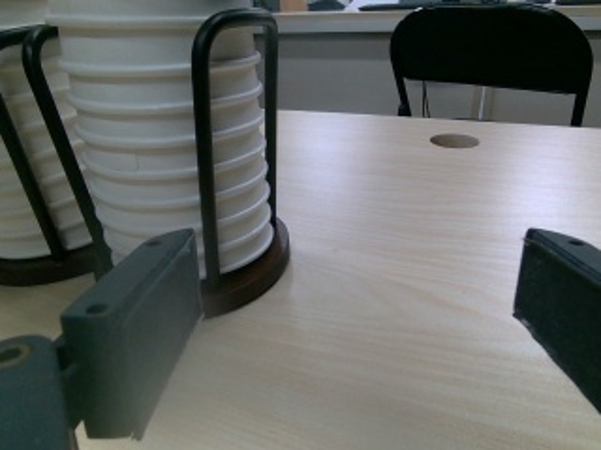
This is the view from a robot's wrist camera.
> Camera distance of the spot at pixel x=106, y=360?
6.8 cm.
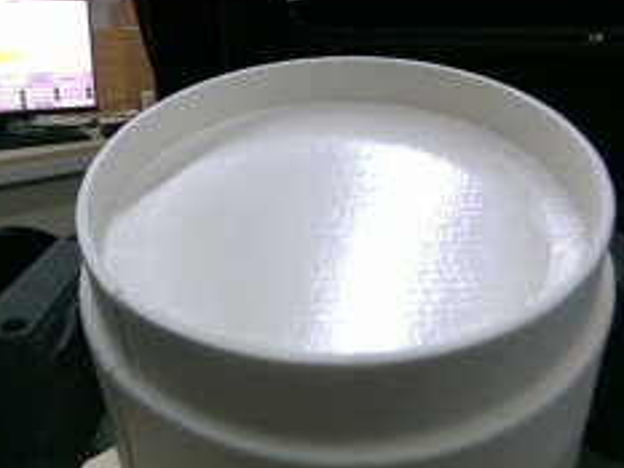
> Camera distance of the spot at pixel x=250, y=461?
6.0 cm.
